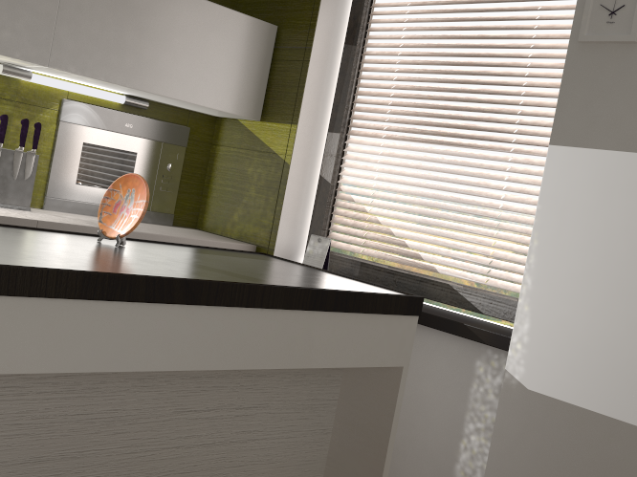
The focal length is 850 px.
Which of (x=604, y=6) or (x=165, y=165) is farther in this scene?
(x=165, y=165)

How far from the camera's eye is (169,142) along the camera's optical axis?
383cm

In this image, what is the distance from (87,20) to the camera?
10.1 ft

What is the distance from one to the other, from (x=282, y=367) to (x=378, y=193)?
167 cm

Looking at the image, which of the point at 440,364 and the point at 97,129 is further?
the point at 97,129

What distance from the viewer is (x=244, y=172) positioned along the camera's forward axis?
3.84 m

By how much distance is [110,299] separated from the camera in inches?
63.8

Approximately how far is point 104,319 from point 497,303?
180 centimetres

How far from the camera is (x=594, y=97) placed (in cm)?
261

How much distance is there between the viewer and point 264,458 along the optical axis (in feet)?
7.57

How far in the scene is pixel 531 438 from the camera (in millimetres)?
2656

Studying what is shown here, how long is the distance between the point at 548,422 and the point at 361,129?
378 inches

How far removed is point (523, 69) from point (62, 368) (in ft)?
37.5

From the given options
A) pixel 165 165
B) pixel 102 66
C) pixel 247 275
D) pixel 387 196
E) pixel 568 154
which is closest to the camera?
pixel 247 275

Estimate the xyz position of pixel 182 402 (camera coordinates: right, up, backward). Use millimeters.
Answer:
(-333, -401, -2068)

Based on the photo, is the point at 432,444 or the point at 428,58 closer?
the point at 432,444

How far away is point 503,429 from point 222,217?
172 centimetres

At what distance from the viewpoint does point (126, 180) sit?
2214mm

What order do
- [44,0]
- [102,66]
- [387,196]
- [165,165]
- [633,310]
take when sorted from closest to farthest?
[633,310], [44,0], [102,66], [387,196], [165,165]

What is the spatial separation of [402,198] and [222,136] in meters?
0.99

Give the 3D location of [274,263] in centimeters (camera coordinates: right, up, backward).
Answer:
(-13, -7, -254)

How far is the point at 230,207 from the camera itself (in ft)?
12.7

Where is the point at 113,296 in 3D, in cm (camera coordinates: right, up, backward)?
(-40, -11, -162)
